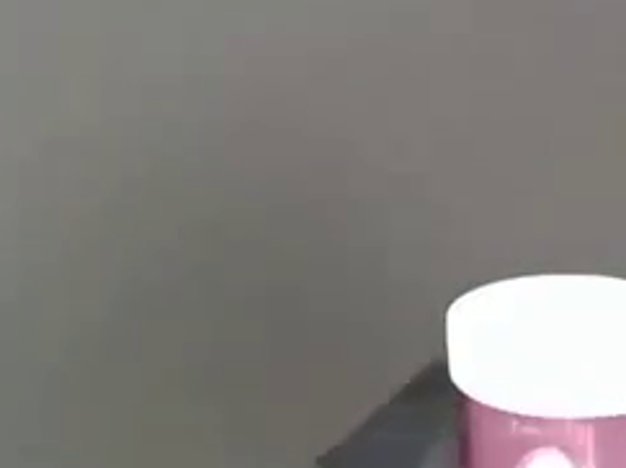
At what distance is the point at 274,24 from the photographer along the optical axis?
0.15 metres

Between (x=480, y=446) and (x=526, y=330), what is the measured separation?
1.3cm

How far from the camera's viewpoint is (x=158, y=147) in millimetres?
153

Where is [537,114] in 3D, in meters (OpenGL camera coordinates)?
(0.045, 0.024, -0.164)

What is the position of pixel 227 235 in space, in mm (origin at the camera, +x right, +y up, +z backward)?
(-14, 0, -156)

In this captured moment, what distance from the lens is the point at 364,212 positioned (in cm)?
15.9

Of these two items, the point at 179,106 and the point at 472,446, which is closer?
the point at 472,446

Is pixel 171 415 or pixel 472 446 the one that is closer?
pixel 472 446

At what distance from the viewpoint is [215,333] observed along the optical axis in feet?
0.51

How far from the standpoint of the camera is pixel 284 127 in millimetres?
156

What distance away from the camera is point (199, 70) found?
0.15 m

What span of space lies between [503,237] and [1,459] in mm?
98

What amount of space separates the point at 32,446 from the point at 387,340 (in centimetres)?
6.4

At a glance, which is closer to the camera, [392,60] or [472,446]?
[472,446]

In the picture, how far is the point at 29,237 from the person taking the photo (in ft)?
0.49

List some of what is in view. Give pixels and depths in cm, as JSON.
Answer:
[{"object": "held pink bottle", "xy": [568, 343], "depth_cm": 8.5}]

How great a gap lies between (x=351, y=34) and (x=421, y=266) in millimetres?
46

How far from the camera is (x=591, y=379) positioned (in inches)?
3.17
